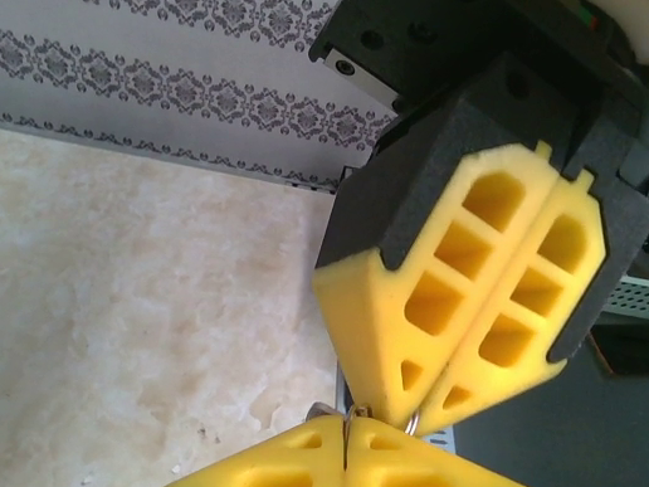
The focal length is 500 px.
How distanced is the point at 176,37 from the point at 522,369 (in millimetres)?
690

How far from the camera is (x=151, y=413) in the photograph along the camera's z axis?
1.554 ft

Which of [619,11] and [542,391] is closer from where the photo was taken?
[619,11]

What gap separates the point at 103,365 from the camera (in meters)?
0.497

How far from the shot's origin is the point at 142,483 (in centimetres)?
42.9

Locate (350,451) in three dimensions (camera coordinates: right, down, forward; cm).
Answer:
(0.4, 3.2, 7.6)

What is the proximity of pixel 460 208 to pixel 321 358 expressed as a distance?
0.479m

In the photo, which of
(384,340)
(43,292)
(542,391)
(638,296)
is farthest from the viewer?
(638,296)

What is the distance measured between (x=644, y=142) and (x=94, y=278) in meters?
0.572

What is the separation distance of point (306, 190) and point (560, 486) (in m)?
0.499

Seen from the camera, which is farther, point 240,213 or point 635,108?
point 240,213

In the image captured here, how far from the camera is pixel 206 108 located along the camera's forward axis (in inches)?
29.48

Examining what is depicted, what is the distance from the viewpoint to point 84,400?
1.540 ft

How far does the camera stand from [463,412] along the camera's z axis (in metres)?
0.102

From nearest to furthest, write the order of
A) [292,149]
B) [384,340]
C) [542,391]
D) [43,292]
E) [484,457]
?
[384,340] < [484,457] < [43,292] < [542,391] < [292,149]

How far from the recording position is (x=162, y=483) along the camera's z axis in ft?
1.418

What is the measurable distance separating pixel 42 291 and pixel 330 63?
516mm

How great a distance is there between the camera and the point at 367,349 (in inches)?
3.93

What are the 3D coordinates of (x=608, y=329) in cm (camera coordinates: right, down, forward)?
(39.0, 11.7, 65.8)

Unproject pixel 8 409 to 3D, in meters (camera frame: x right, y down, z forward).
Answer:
(-0.288, 0.151, 0.451)

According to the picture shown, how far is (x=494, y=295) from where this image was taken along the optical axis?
9.9 cm

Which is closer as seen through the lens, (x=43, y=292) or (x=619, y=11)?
(x=619, y=11)

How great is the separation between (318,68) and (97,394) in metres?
0.491
